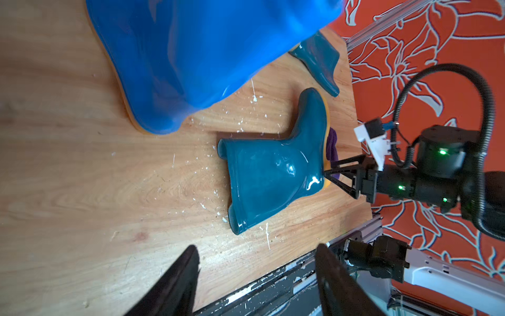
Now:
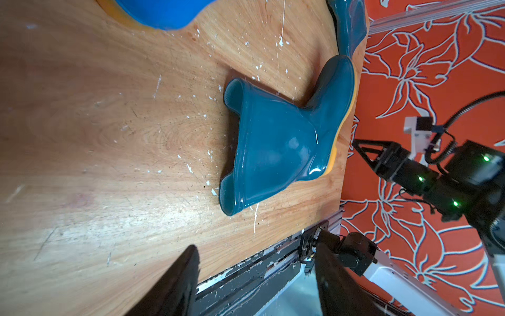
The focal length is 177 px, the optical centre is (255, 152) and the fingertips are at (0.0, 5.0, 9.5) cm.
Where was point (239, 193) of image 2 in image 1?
[241, 217]
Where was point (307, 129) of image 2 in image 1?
[293, 154]
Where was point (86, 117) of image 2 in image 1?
[139, 189]
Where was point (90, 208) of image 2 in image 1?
[147, 240]
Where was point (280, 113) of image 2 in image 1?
[262, 149]
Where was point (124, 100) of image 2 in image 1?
[156, 174]
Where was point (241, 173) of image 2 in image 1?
[239, 201]
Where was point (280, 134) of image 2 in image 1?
[266, 164]
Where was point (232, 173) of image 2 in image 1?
[232, 202]
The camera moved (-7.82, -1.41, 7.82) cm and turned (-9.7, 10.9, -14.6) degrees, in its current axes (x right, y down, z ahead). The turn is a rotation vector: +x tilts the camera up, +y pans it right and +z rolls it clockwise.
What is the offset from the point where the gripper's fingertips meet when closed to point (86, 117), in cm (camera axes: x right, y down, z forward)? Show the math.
Match in image 1: (139, 189)
Lens distortion: small
Without the rotation = (139, 189) rotated by (9.7, -10.9, 14.6) degrees = (82, 123)
Disparity in y = 123 − 117 = 6 px, too small to triangulate
Depth ≈ 13.0 cm
Right of the camera ≈ -12.4 cm
Down from the camera ≈ -2.4 cm
From the fingertips = (right, down, depth) − fingertips = (-12.4, -2.4, 13.0) − (0.0, 5.0, 9.5) = (-12.4, -7.4, 3.5) cm
Between the fingers? no
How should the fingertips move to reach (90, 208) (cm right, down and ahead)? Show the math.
Match in image 1: (147, 240)
Lens distortion: small, but non-square pixels can throw off triangulation
Depth ≈ 13.8 cm
Right of the camera ≈ -12.9 cm
Down from the camera ≈ 4.0 cm
From the fingertips = (right, down, depth) − fingertips = (-12.9, 4.0, 13.8) − (0.0, 5.0, 9.5) = (-12.9, -1.0, 4.3) cm
Between the fingers? no
